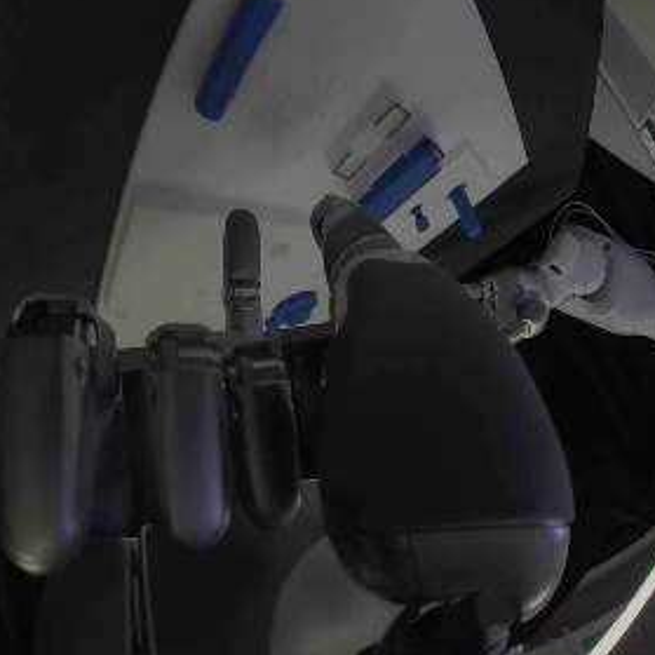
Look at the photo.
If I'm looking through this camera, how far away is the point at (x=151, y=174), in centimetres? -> About 13.9cm from the camera.
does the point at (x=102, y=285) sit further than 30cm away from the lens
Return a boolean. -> False
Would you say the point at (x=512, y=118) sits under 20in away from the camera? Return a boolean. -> True
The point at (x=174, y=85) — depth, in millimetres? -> I'd estimate 107mm.
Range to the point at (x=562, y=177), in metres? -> Around 0.448m.
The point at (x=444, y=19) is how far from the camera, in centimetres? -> About 13.2cm.
